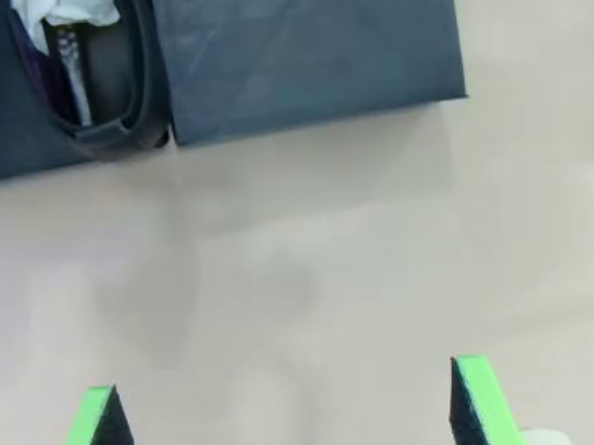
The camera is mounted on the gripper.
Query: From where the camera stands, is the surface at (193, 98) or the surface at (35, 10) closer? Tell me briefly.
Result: The surface at (35, 10), I think.
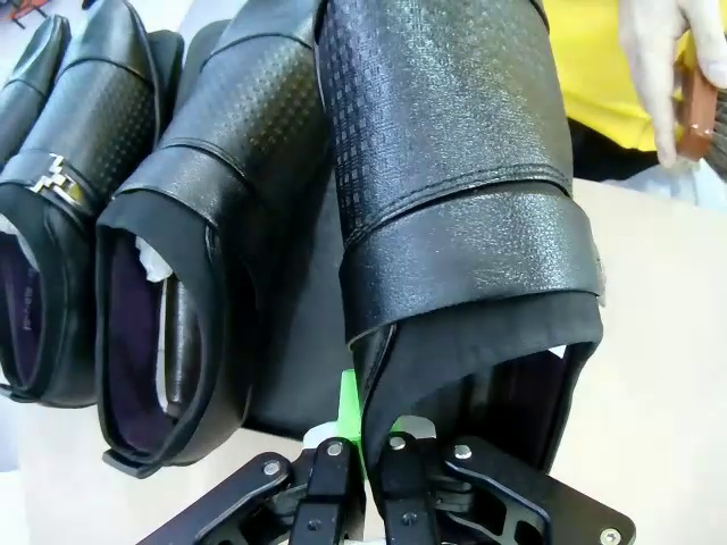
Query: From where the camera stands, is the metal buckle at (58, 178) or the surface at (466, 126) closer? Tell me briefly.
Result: The surface at (466, 126), I think.
